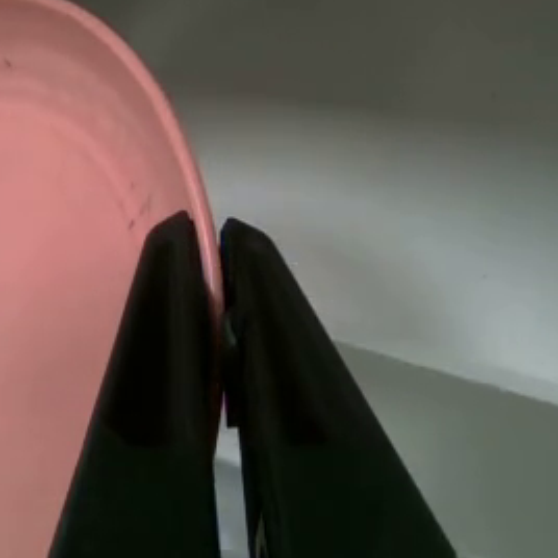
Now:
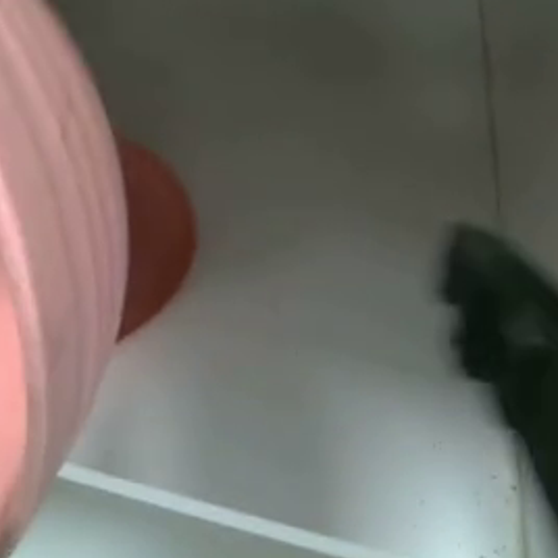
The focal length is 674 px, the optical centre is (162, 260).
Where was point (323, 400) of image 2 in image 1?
out of view
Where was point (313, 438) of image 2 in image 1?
out of view
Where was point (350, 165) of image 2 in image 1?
out of view
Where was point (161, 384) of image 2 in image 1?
[456, 216]
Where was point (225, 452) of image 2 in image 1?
out of view
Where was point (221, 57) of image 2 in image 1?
out of view
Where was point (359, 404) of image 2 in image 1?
out of view
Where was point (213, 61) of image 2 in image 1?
out of view
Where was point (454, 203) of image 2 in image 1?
out of view
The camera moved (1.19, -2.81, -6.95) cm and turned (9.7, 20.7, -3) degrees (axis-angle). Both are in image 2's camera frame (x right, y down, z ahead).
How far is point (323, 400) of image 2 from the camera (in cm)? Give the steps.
In image 1: out of view, so can't triangulate
Depth ~ 29.0 cm
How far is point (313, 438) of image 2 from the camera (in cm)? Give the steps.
In image 1: out of view, so can't triangulate
Depth ~ 27.9 cm
